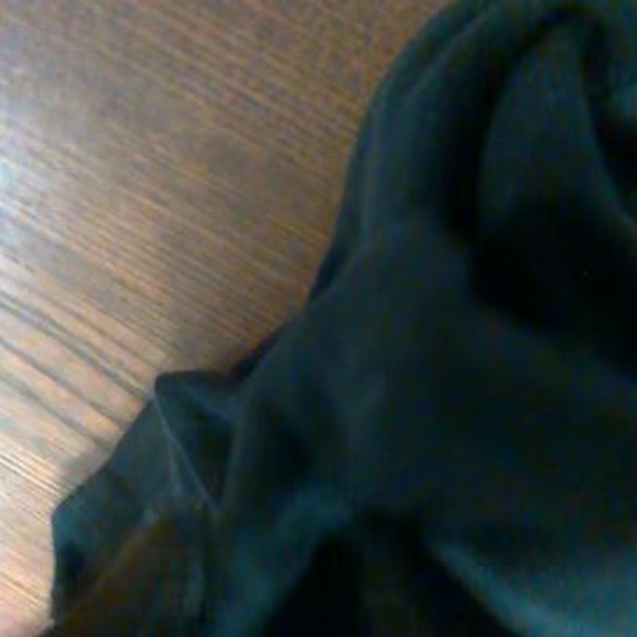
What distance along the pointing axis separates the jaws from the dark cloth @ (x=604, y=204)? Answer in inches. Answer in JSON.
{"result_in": 0.9}
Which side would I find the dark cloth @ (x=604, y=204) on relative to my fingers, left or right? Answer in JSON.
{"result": "right"}
